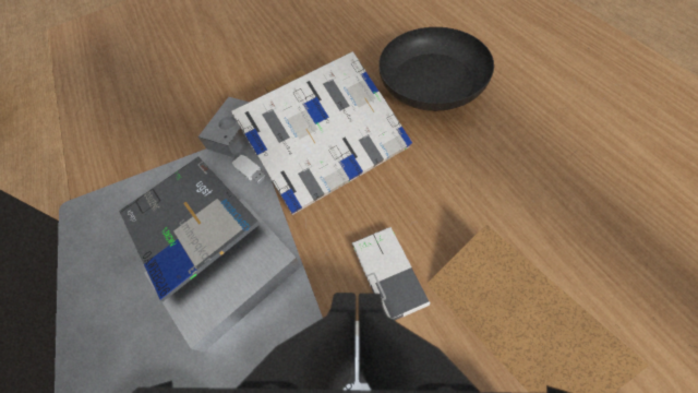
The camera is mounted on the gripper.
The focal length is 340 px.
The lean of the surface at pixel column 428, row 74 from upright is 90 degrees.
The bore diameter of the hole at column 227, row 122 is 2.1 cm.
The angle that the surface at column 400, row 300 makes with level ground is 0 degrees.
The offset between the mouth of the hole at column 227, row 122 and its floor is 0.6 cm.
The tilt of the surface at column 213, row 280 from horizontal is 0 degrees.
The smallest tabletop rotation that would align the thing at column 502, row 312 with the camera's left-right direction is 52 degrees.
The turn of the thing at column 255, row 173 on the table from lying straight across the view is 41 degrees.
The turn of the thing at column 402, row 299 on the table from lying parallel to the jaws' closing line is 67 degrees.
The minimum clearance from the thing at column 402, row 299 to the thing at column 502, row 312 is 0.8 cm.
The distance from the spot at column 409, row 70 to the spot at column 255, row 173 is 23.6 cm.
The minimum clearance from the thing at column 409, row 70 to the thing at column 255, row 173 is 17.3 cm.
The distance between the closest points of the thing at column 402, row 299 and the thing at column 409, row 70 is 14.6 cm.
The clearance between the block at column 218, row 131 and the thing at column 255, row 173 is 0.8 cm.
